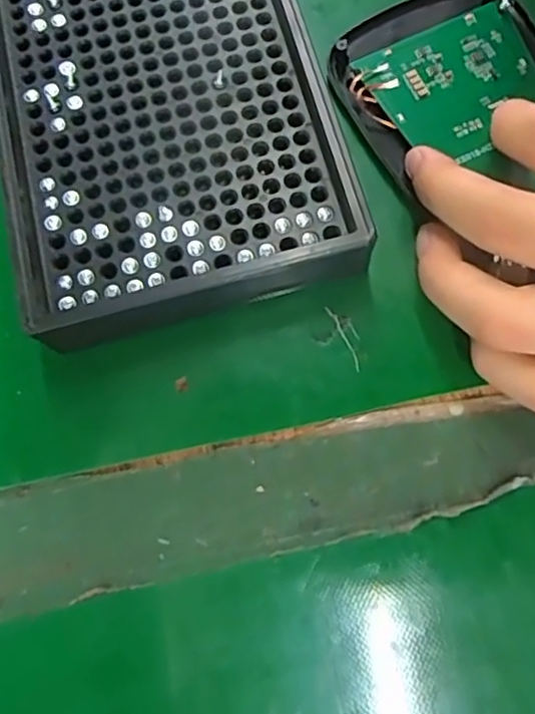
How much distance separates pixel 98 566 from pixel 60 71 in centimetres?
13.8

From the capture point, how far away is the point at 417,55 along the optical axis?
0.614ft

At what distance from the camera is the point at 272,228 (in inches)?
6.72

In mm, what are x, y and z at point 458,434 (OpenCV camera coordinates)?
(50, 20, 172)

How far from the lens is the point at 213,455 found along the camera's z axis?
0.175 m

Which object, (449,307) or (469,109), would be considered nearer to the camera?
(449,307)

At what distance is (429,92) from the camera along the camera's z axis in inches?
7.29

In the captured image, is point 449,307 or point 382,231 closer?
point 449,307

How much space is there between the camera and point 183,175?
17.5cm

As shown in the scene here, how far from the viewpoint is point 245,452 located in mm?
175

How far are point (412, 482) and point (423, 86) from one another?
114 millimetres

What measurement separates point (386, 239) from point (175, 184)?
62mm

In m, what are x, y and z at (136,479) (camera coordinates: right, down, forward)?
(-0.034, 0.031, 0.174)

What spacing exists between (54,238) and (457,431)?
0.391ft

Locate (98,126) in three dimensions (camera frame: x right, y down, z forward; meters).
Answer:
(-0.048, -0.066, 0.179)

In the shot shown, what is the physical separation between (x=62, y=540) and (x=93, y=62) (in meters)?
0.133

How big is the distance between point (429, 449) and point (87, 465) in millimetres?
89

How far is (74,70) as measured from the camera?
18.3 cm

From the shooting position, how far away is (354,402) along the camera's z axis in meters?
0.176

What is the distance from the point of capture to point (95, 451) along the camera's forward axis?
175mm
